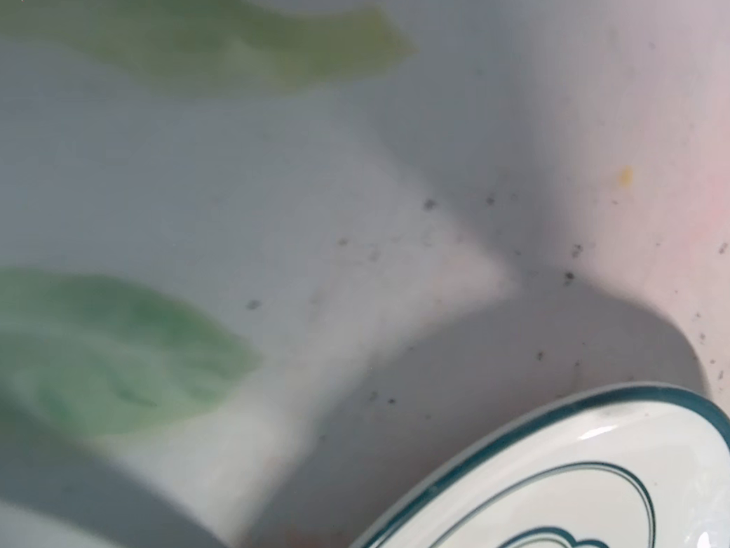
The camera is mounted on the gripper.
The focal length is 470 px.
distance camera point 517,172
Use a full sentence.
Point 517,172 is at a depth of 9.5 cm.
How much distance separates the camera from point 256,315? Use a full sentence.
From the viewpoint of this photo, point 256,315 is 8.8 cm away.
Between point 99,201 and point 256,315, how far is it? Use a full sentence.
Going straight from point 256,315 to point 99,201 covers 2.6 cm.
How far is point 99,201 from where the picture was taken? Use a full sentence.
Along the camera's viewing axis, point 99,201 is 7.8 cm out.
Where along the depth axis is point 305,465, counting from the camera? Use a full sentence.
Point 305,465 is at a depth of 9.8 cm.
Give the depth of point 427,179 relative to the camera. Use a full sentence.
Along the camera's viewing axis, point 427,179 is 9.0 cm out.
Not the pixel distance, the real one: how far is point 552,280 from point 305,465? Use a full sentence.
The estimated distance from point 305,465 to point 552,280 is 6.6 cm.
